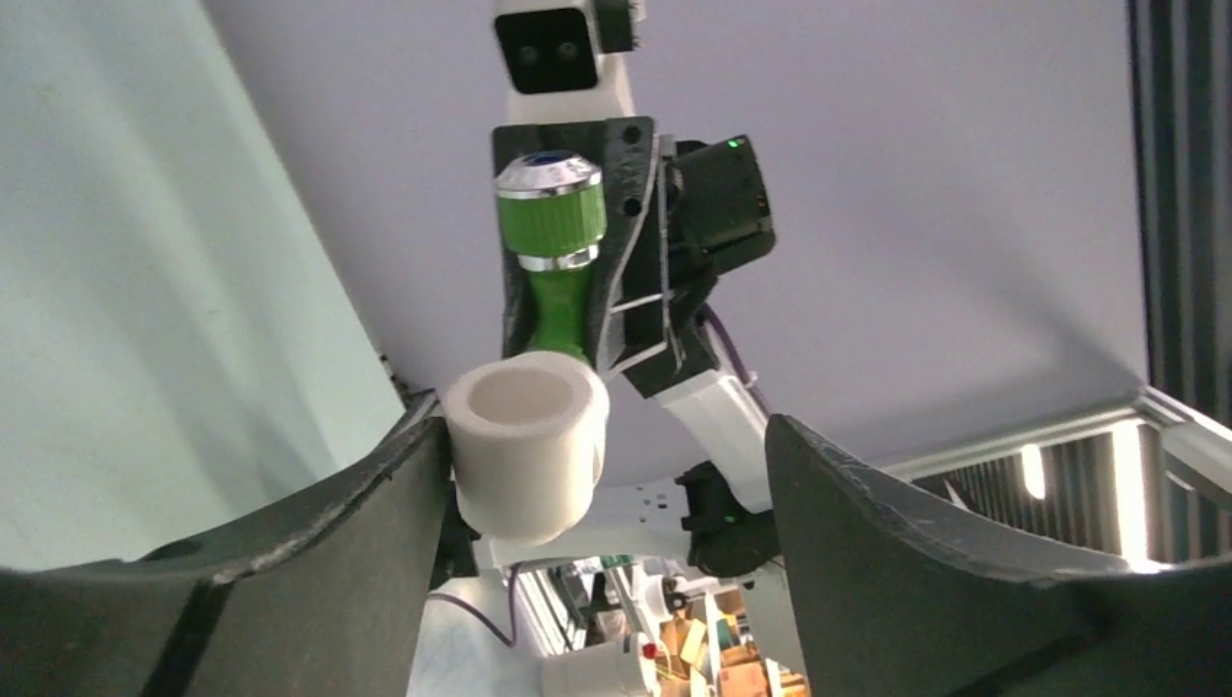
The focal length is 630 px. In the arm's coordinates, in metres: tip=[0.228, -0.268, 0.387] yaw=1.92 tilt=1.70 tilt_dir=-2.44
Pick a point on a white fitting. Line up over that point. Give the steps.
White fitting: at (528, 405)
Spot straight below the gripper: (595, 428)
Error right in the image ~ -0.011 m
Error up in the image ~ 0.002 m
Image right, in the arm's axes = (cos(yaw), sin(yaw)) = (cos(1.92), sin(1.92)) = (-0.342, 0.940)
Image up, in the arm's axes = (-sin(yaw), cos(yaw)) = (-0.940, -0.342)
Move = error right * image right + error up * image up = -0.011 * (-0.342, 0.940) + 0.002 * (-0.940, -0.342) = (0.002, -0.011) m
Goal = tip + move = (0.228, -0.268) + (0.002, -0.011) = (0.230, -0.279) m
Length of the move = sqrt(0.002**2 + (-0.011)**2) = 0.011 m
Lined up already (within 0.02 m)? 0.011 < 0.02, so yes
